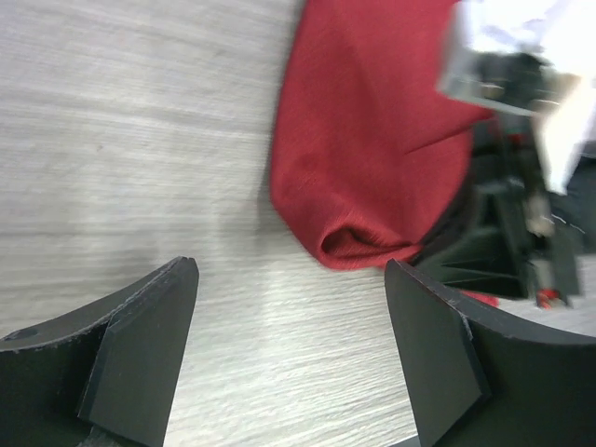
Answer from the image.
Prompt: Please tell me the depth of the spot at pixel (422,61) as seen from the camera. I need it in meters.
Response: 0.305 meters.

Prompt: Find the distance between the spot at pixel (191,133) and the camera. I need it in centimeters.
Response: 21.4 centimeters.

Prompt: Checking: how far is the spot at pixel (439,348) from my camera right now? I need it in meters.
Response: 0.096 meters.

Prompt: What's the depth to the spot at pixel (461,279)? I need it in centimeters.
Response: 23.8 centimeters.

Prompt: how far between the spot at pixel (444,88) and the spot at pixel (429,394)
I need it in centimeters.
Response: 10.7 centimeters.

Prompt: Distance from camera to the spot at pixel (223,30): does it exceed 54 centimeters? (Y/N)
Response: N.

